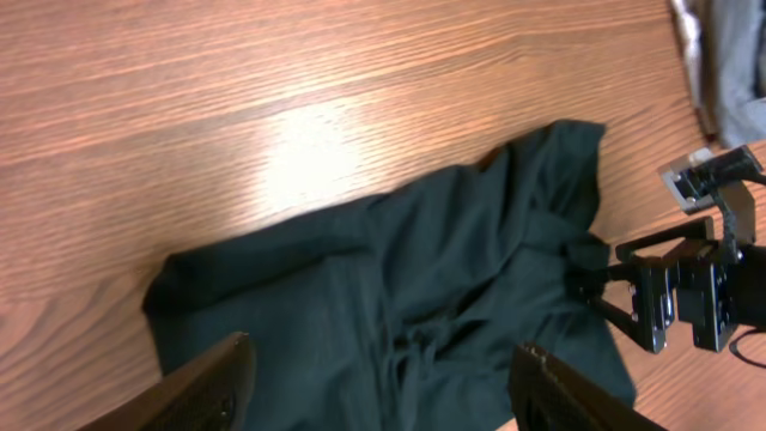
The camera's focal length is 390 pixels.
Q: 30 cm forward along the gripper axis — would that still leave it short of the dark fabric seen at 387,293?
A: no
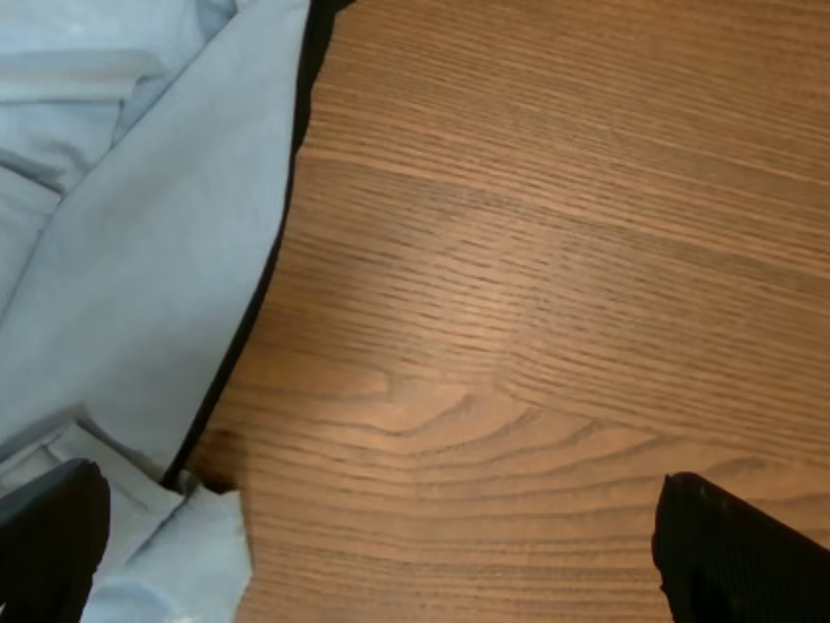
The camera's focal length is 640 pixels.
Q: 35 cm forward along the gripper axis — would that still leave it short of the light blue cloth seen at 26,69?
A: no
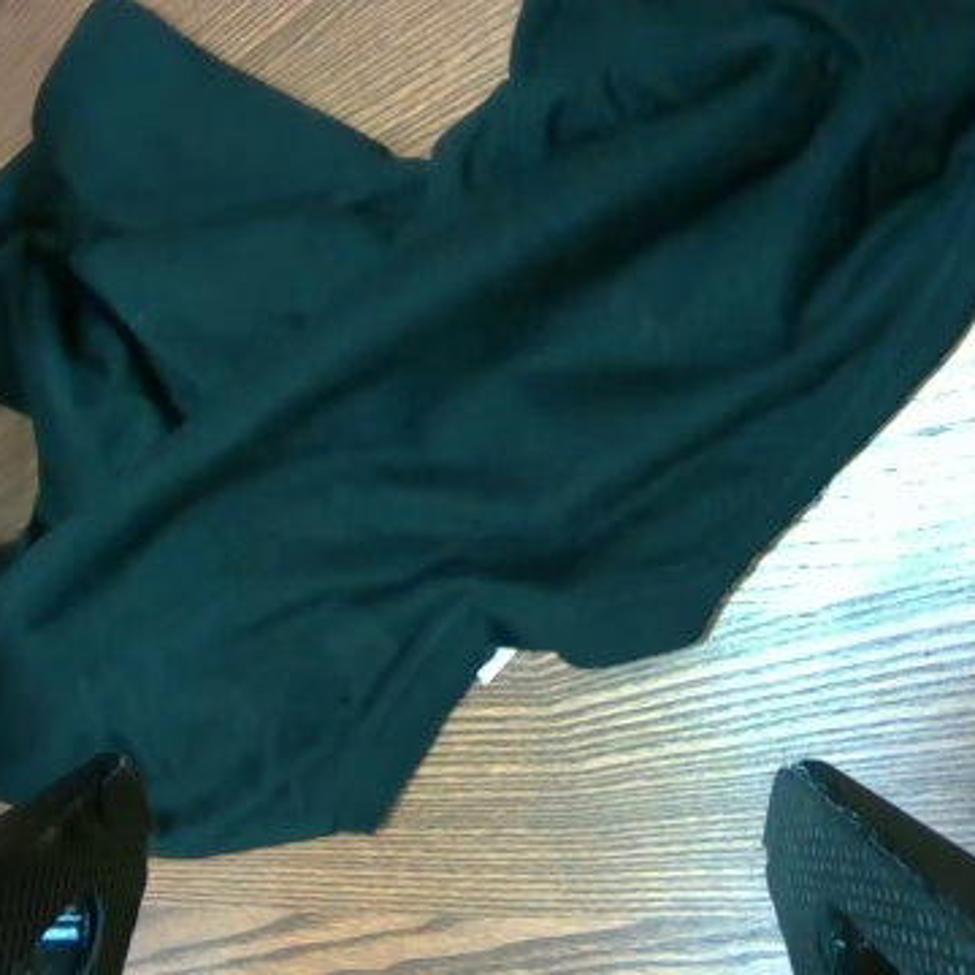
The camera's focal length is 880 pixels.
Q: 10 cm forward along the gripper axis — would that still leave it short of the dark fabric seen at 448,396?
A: yes
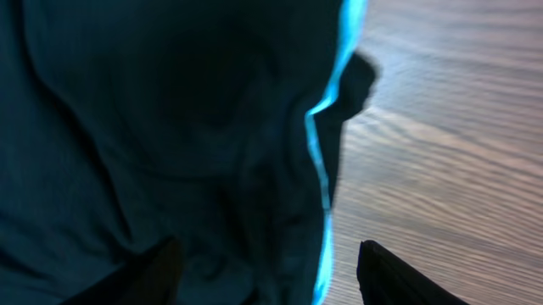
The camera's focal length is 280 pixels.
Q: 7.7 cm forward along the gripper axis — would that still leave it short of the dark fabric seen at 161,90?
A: yes
